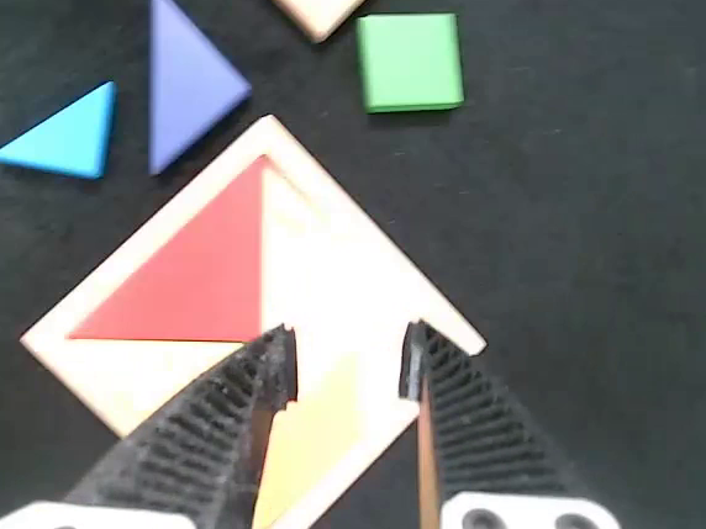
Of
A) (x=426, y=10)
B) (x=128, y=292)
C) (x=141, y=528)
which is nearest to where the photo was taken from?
(x=141, y=528)

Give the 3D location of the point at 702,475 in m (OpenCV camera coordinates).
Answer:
(0.149, 0.090, 0.241)

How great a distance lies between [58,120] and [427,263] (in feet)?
0.477

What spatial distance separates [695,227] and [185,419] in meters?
0.233

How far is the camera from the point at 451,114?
22.8 cm

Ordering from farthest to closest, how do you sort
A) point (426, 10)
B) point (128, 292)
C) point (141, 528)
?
point (426, 10) > point (128, 292) > point (141, 528)

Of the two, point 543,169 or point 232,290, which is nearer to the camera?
point 232,290

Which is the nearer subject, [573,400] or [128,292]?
[128,292]

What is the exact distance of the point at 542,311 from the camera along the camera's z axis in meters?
0.232

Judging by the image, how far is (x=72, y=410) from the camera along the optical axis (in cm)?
20.3

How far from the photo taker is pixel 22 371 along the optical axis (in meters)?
0.201

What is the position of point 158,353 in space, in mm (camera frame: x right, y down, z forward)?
(-71, 32, 203)

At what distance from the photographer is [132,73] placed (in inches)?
8.21

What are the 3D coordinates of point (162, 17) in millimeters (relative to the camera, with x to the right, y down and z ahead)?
(-70, -91, 206)

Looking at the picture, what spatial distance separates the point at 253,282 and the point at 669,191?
0.588 feet

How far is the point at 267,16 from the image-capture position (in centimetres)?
21.7

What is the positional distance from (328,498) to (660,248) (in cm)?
17.1

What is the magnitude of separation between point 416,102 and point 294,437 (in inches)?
5.39

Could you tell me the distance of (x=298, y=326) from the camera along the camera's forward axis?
0.704ft

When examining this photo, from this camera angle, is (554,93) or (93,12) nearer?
(93,12)

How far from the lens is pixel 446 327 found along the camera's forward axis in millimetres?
221

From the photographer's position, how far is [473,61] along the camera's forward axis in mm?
230

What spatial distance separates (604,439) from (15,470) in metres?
0.227
